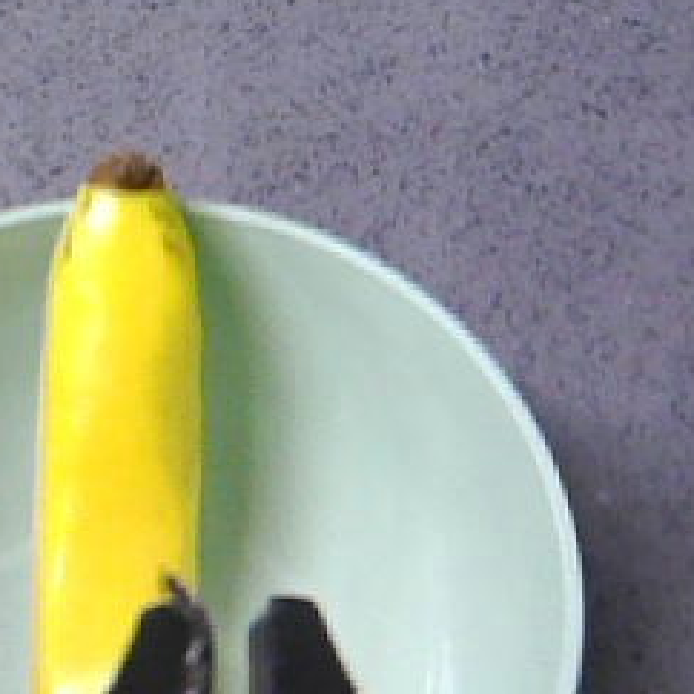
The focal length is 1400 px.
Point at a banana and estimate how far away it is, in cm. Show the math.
Position in the image: (124, 328)
Opposite edges: (38, 469), (198, 475)
Apparent span = √((198 - 38)² + (475 - 469)²) = 160 px
Real span ≈ 3.8 cm
Distance = focal length · real span / apparent span = 1400 · 3.8 / 160 = 33.2 cm
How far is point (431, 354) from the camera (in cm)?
32.2
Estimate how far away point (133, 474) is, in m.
0.324
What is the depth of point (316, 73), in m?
0.502
